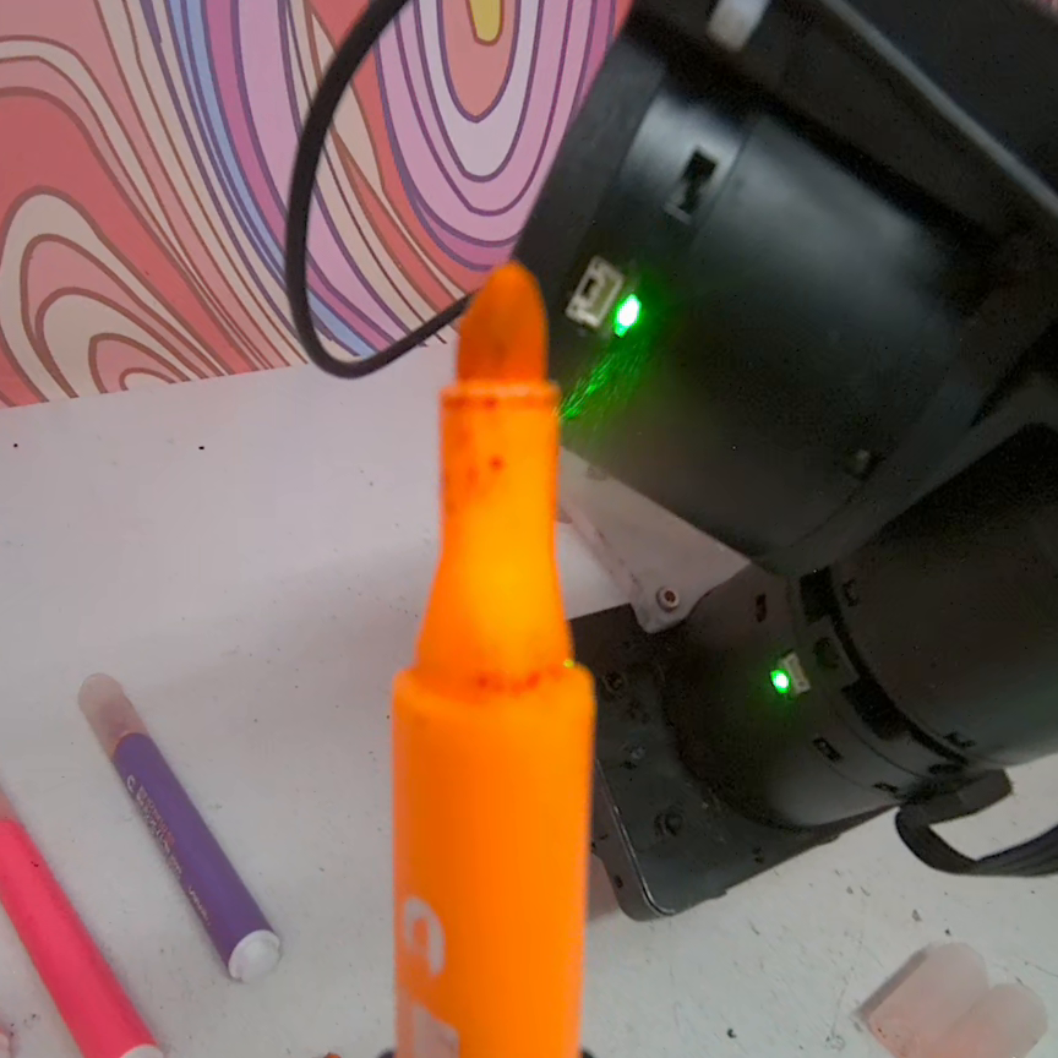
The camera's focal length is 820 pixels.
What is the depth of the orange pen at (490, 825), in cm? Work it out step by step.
Real size ≈ 1.4 cm
Opposite edges: (396, 825), (587, 825)
Size in pixels = 587 - 396 = 191 px
Distance from the camera = focal length × real size / size in pixels = 820 × 1.4 / 191 = 6.0 cm
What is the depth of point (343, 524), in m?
0.422
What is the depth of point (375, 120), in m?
0.554
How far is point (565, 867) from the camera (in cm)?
6.1
